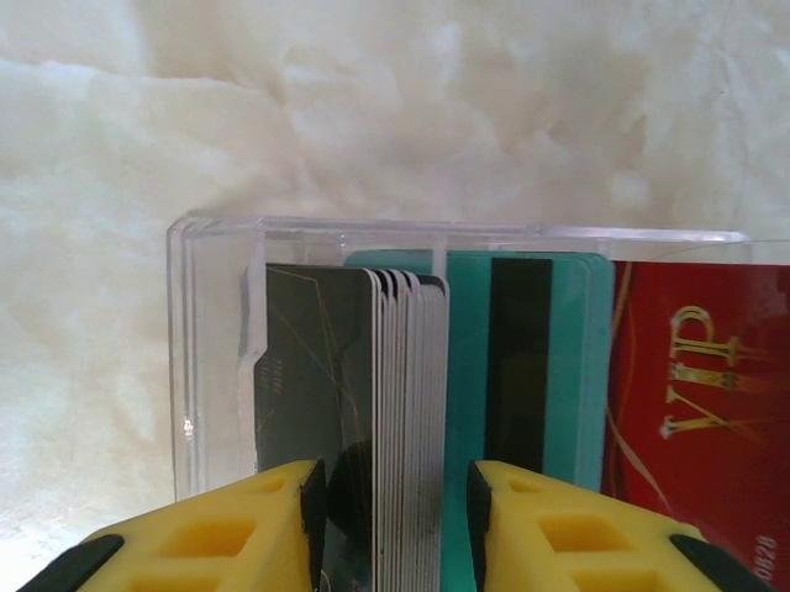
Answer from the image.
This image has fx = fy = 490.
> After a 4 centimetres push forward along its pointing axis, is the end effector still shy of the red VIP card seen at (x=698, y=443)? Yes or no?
no
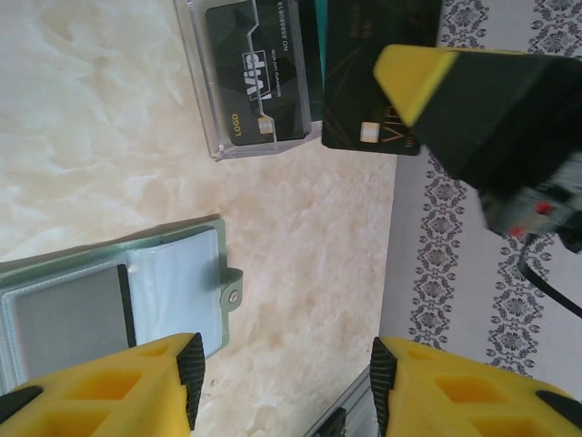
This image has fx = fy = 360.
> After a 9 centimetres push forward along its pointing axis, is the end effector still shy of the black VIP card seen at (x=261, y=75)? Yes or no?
yes
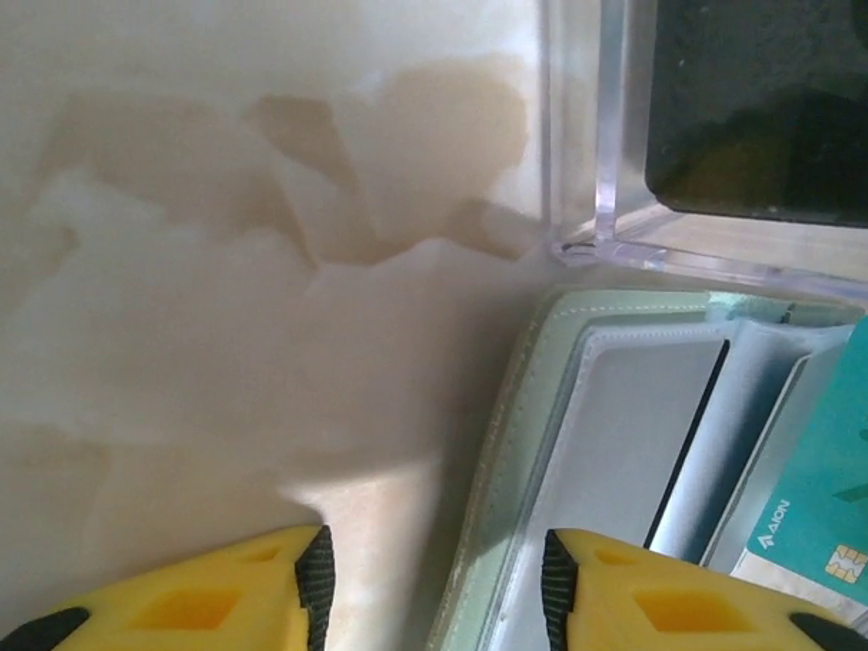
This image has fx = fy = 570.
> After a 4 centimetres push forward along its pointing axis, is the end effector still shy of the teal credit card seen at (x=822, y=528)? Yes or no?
yes
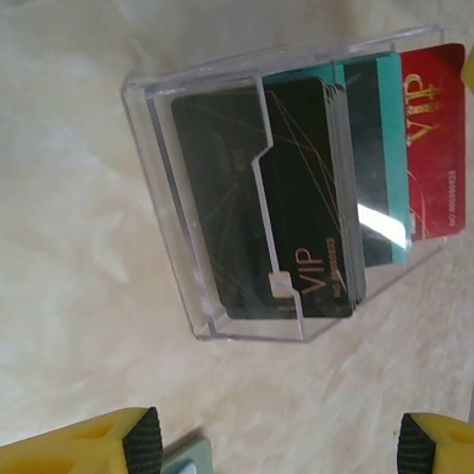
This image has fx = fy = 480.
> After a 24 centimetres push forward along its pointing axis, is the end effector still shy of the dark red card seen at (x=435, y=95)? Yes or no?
no
